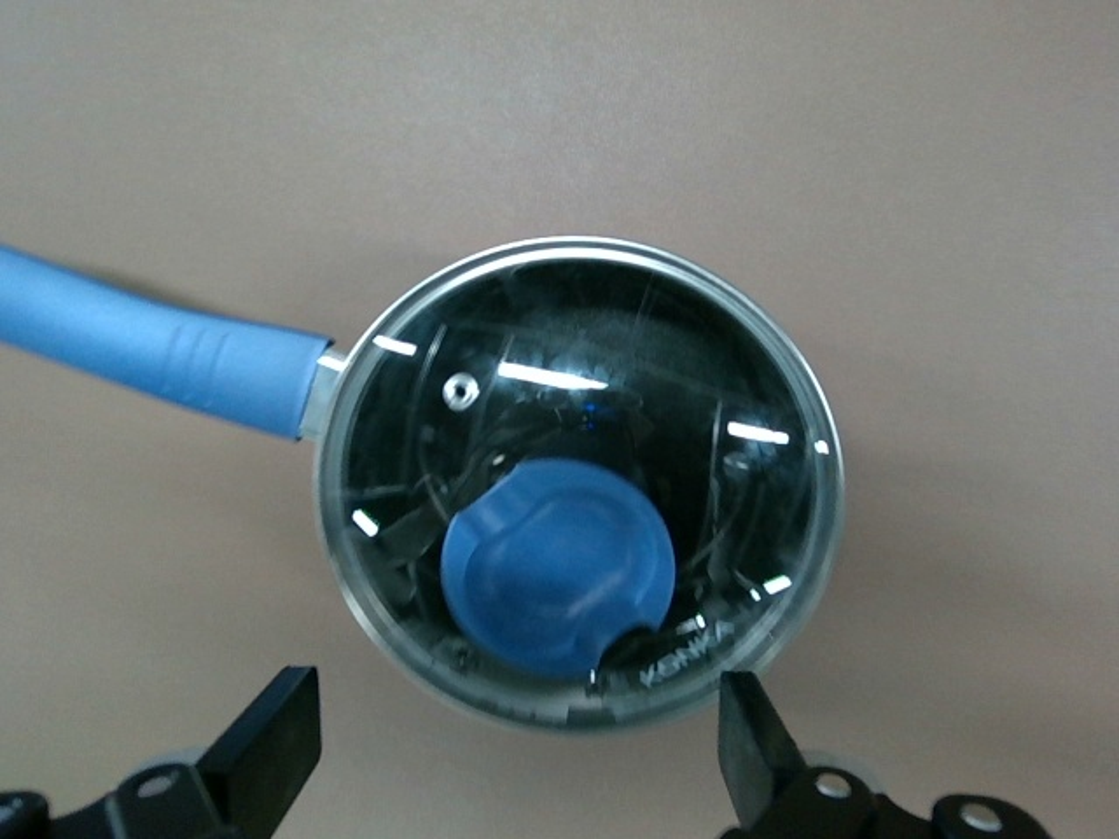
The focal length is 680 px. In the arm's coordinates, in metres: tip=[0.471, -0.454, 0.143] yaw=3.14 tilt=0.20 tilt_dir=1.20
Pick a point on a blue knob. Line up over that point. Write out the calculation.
Blue knob: at (556, 560)
Spot straight below the gripper: (530, 643)
Offset right in the picture ≈ 0.008 m
Offset up in the picture ≈ 0.022 m
Picture right, in the arm's axes = (cos(yaw), sin(yaw)) = (cos(3.14), sin(3.14)) = (-1.000, 0.002)
Picture up, in the arm's axes = (-sin(yaw), cos(yaw)) = (-0.002, -1.000)
Move = offset right * picture right + offset up * picture up = 0.008 * (-1.000, 0.002) + 0.022 * (-0.002, -1.000) = (-0.008, -0.022) m
New position = tip + move = (0.471, -0.454) + (-0.008, -0.022) = (0.463, -0.476) m
Length of the move = sqrt((-0.008)^2 + (-0.022)^2) = 0.023 m
Already lined up (within 0.02 m)? 0.023 >= 0.02, so no
